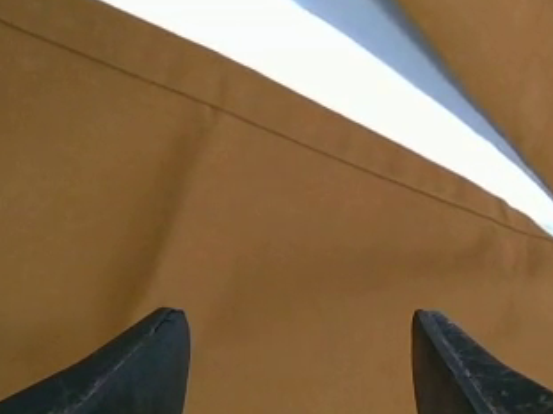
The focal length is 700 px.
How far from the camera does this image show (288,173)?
0.265m

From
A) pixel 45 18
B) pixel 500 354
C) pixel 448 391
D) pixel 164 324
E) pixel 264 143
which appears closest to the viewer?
pixel 448 391

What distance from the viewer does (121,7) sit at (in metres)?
0.231

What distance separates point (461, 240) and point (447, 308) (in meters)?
0.031

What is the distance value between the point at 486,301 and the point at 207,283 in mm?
142

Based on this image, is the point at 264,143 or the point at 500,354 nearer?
the point at 264,143

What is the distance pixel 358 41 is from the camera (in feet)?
0.900

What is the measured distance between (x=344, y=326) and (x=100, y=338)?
10.0cm

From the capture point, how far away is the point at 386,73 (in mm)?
282

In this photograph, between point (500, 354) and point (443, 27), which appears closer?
point (443, 27)

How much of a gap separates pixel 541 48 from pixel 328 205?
130mm

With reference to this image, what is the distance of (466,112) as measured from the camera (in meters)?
0.304

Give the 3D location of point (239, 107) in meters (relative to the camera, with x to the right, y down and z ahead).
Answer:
(-0.013, -0.035, 0.252)

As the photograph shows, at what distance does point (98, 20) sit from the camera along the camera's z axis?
0.742 feet

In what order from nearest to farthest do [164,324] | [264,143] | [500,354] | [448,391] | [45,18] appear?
[448,391]
[164,324]
[45,18]
[264,143]
[500,354]

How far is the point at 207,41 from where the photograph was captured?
0.245m

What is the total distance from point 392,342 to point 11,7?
19.3 cm

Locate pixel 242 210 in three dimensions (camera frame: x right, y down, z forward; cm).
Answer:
(-1.2, 0.2, 25.8)

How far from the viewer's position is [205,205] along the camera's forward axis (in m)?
0.250

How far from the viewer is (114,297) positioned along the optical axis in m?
0.237

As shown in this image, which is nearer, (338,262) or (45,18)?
(45,18)

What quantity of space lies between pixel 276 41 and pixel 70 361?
0.133m

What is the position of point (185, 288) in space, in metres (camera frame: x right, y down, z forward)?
(-0.032, 0.029, 0.249)
